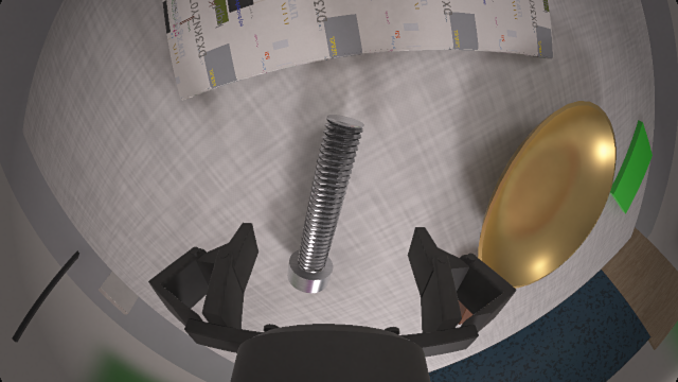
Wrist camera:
### depth from camera for the bowl at (550,194)
Options: 15.3 cm | 26.5 cm
15.3 cm

### distance from camera to the bolt at (325,204)?
Options: 1.6 cm | 12.9 cm | 3.2 cm | 6.4 cm
12.9 cm

### how far is it the bowl at (550,194) to the bolt at (325,204)
Options: 8.8 cm | 4.0 cm | 19.3 cm | 42.3 cm
19.3 cm

